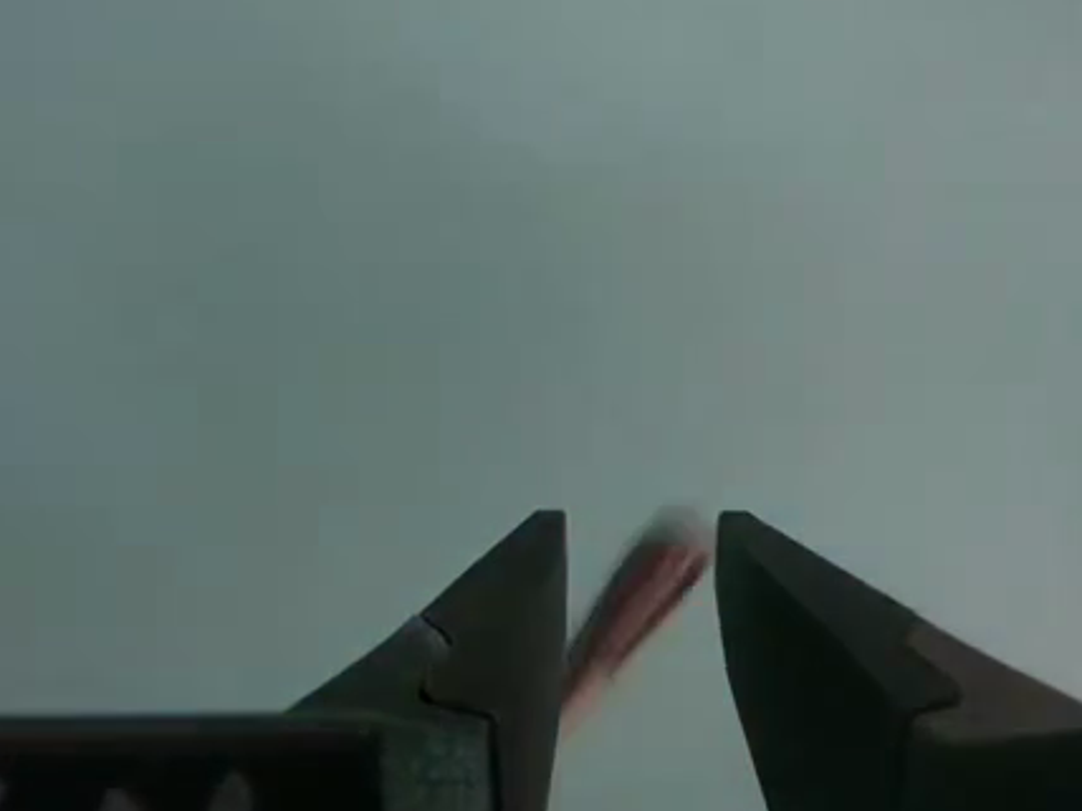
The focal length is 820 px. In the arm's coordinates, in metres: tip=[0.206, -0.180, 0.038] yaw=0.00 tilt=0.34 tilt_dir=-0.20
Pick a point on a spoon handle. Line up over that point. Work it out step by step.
Spoon handle: at (633, 610)
Spot straight below the gripper: (514, 375)
Offset right in the picture ~ 0.028 m
Offset up in the picture ~ -0.066 m
Picture right, in the arm's axes = (cos(yaw), sin(yaw)) = (cos(0.00), sin(0.00)) = (1.000, 0.000)
Picture up, in the arm's axes = (-sin(yaw), cos(yaw)) = (0.000, 1.000)
Move = offset right * picture right + offset up * picture up = 0.028 * (1.000, 0.000) + (-0.066) * (0.000, 1.000) = (0.028, -0.066) m
New position = tip + move = (0.206, -0.180) + (0.028, -0.066) = (0.234, -0.246) m
Distance to move = sqrt(0.028**2 + (-0.066)**2) = 0.072 m
Lined up already (within 0.02 m)? 0.072 >= 0.02, so no
